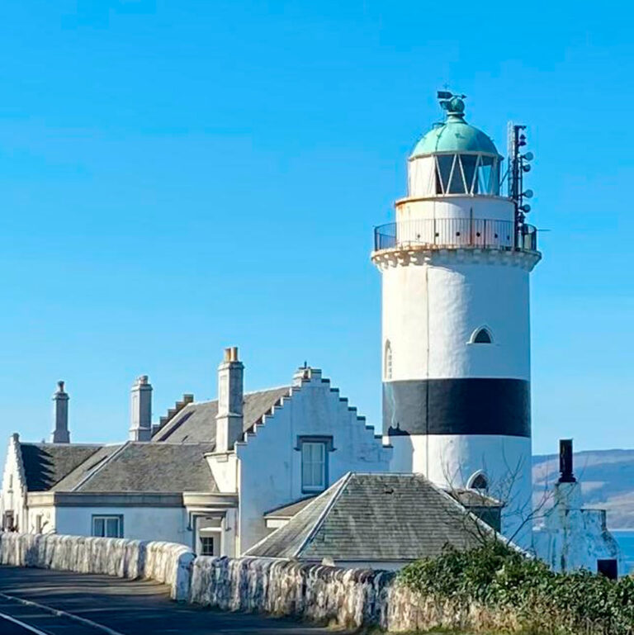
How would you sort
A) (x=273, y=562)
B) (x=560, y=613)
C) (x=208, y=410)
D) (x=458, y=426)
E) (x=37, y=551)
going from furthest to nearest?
(x=208, y=410) → (x=458, y=426) → (x=37, y=551) → (x=273, y=562) → (x=560, y=613)

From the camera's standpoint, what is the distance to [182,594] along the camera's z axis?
87.0ft

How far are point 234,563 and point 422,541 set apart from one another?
58.3 ft

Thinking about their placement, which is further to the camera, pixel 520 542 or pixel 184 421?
pixel 184 421

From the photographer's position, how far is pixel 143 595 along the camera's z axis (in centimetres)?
2766

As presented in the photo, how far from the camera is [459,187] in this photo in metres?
49.8

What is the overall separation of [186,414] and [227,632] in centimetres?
3800

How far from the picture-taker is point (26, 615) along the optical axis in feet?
81.4

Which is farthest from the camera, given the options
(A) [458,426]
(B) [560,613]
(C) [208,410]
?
(C) [208,410]

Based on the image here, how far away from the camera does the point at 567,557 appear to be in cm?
5081

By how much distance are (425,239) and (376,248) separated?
2074 millimetres

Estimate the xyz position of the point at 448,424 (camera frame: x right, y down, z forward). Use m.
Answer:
(3.98, 3.22, 47.75)

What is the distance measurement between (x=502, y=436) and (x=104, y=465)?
1274 cm

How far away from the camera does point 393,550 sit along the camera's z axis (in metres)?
42.0

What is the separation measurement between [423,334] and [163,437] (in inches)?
546

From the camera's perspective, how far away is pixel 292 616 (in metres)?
23.4

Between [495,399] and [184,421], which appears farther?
[184,421]

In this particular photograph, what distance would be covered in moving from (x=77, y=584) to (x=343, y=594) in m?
9.90

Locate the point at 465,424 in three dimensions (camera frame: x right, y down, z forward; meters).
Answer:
(4.47, 3.24, 47.66)

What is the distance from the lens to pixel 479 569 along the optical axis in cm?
2070

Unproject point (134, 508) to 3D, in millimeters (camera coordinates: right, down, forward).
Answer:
(-5693, 5964, 49438)

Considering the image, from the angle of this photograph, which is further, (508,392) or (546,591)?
(508,392)

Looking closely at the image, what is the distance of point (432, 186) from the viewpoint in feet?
164
